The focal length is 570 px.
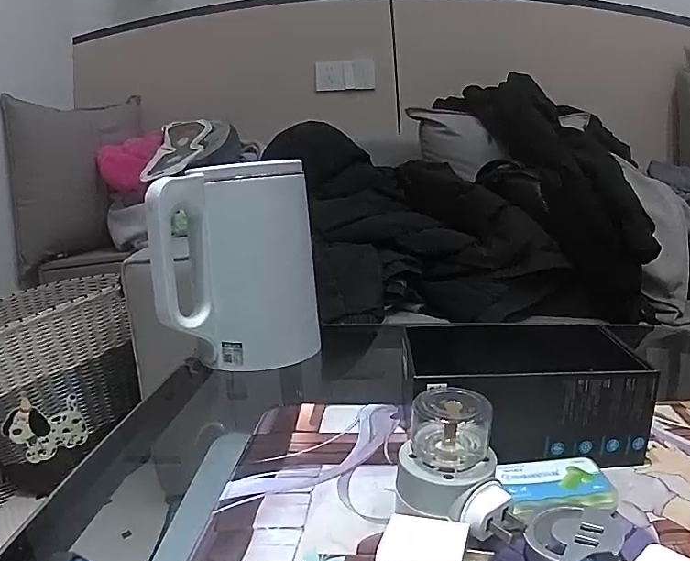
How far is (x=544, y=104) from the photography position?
121.5 centimetres

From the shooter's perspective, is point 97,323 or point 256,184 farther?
point 97,323

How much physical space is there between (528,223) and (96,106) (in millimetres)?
1381

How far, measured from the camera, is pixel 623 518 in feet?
0.96

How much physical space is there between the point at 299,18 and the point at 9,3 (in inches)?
33.48

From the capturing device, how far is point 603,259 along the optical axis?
98.2 centimetres

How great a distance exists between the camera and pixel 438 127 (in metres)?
1.32

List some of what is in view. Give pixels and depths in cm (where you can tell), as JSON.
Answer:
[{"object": "green-white box", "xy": [562, 478], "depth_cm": 31.4}, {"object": "open black box", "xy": [530, 373]}, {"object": "grey round USB hub", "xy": [571, 536], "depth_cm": 25.7}, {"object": "white charger cube", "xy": [421, 555], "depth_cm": 24.1}, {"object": "white kettle", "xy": [237, 260], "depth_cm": 57.6}, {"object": "wicker basket", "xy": [45, 369], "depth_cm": 102.3}]

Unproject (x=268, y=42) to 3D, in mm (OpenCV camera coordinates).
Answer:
(-221, -730, 1593)

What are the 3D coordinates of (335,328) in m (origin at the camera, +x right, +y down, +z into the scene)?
(-0.012, 0.063, 0.740)

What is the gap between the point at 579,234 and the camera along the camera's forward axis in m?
1.01

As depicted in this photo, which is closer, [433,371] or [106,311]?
[433,371]

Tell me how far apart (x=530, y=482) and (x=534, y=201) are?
0.84 m

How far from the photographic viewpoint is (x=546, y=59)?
1.53 metres

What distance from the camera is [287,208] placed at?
0.59 meters

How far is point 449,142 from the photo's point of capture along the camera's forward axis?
1.30 m

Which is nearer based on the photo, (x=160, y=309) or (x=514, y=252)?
(x=160, y=309)

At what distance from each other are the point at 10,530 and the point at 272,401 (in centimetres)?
85.5
